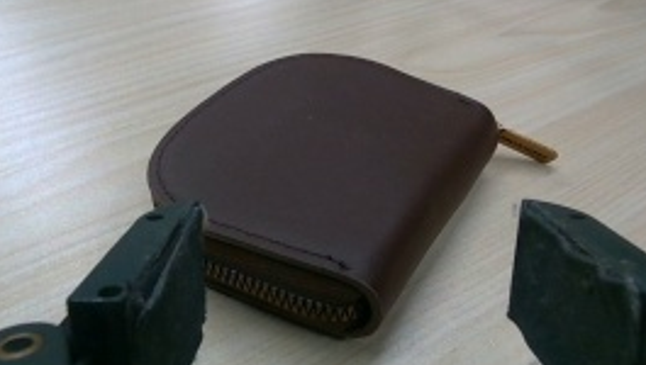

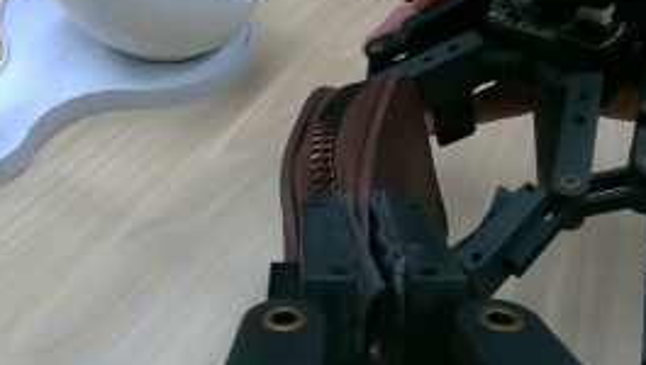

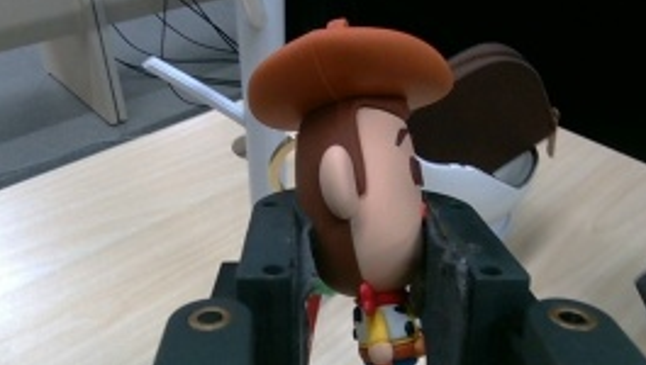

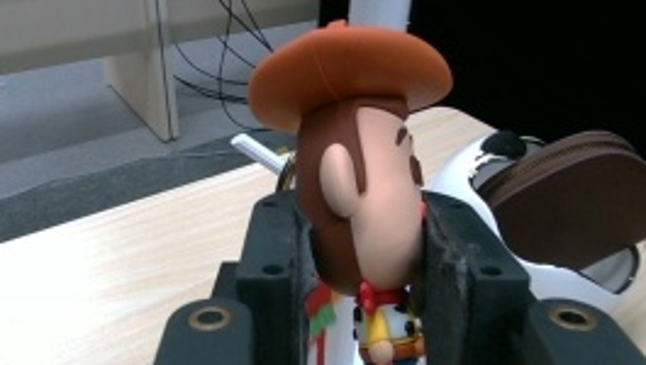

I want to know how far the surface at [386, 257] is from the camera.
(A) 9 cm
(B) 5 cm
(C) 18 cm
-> (A) 9 cm
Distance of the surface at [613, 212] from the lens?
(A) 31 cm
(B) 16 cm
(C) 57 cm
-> (A) 31 cm
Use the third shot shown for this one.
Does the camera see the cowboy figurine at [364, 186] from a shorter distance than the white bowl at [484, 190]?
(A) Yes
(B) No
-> (A) Yes
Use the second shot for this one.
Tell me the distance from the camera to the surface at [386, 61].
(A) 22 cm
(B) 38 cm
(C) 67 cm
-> (A) 22 cm
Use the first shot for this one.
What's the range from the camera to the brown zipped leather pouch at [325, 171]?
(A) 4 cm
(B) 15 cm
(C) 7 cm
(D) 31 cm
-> (B) 15 cm
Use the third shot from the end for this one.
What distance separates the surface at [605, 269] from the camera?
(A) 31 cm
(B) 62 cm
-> (A) 31 cm
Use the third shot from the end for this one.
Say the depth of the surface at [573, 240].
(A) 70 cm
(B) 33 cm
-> (B) 33 cm
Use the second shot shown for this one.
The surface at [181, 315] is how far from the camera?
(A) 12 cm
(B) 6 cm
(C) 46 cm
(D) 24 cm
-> (D) 24 cm
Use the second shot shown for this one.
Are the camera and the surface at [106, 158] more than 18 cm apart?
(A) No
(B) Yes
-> (B) Yes
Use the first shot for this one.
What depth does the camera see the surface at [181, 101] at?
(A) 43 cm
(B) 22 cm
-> (B) 22 cm
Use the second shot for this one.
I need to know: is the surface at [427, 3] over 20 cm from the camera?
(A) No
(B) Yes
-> (B) Yes
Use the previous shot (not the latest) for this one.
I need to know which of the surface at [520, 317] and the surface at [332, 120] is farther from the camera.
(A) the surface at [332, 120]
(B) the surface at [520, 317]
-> (A) the surface at [332, 120]
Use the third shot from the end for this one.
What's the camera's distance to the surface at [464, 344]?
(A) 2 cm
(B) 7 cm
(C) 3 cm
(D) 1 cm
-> (B) 7 cm
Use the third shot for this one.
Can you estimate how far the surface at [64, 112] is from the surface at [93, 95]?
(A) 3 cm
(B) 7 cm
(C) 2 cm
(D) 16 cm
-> (D) 16 cm
